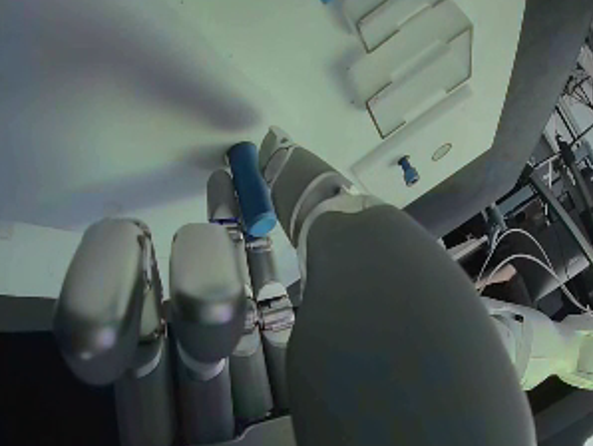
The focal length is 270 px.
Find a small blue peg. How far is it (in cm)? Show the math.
Position in the image: (251, 188)
Edges: (241, 142), (263, 237)
Span in pixels = √((263 - 241)² + (237 - 142)²) = 98 px
True span ≈ 4.3 cm
Depth = focal length · true span / span in pixels = 270 · 4.3 / 98 = 11.8 cm
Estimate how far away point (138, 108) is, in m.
0.094
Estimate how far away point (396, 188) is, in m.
0.271
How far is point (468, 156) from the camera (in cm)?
29.3
